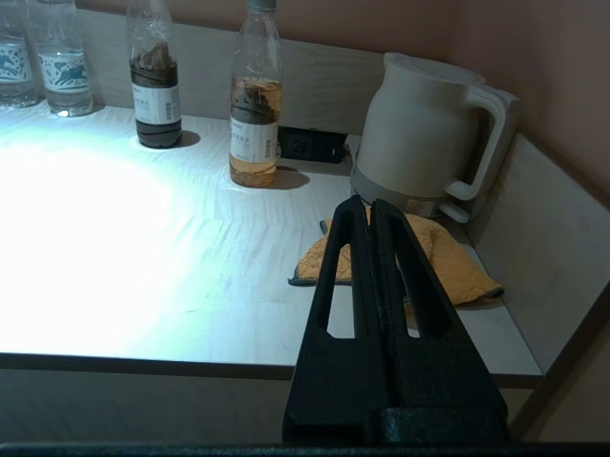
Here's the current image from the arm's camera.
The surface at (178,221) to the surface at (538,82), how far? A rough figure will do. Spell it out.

Four hundred twenty-two millimetres

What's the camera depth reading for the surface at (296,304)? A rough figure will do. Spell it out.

Three hundred eighty-eight millimetres

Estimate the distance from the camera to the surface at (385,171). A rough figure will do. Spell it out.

Four hundred eighty-nine millimetres

